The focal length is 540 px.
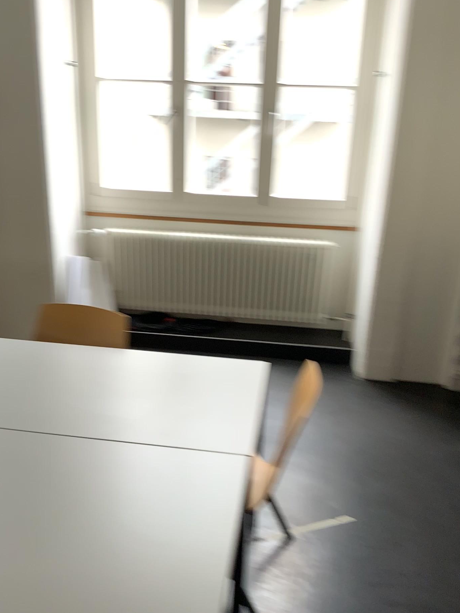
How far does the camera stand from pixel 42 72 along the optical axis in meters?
3.27

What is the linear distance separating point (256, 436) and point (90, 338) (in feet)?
3.11

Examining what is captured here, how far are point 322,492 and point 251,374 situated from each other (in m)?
0.87

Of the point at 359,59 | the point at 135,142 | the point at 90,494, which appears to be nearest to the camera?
the point at 90,494

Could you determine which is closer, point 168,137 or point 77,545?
point 77,545

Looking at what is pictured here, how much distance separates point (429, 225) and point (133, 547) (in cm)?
267

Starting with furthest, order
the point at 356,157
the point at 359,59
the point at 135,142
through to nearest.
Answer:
the point at 135,142 > the point at 356,157 > the point at 359,59

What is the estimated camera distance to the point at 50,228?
3.60 metres

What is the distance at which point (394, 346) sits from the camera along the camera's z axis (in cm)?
350

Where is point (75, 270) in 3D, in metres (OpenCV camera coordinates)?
(-1.05, -0.24, 3.63)

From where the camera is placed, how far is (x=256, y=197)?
12.4 ft

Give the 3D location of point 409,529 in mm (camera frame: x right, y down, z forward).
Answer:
(747, 928, 2250)

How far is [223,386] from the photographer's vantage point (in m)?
1.82

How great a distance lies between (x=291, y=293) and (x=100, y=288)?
1.37 metres

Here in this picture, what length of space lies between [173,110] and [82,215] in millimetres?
953

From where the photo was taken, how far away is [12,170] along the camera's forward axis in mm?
3331

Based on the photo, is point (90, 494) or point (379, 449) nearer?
point (90, 494)

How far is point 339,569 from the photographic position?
6.65 ft

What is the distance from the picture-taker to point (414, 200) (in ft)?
10.4

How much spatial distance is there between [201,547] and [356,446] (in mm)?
1813

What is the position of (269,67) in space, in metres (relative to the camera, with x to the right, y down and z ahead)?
(0.26, -1.58, 3.51)

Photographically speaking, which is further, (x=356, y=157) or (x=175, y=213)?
(x=175, y=213)

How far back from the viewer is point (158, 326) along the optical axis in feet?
13.2
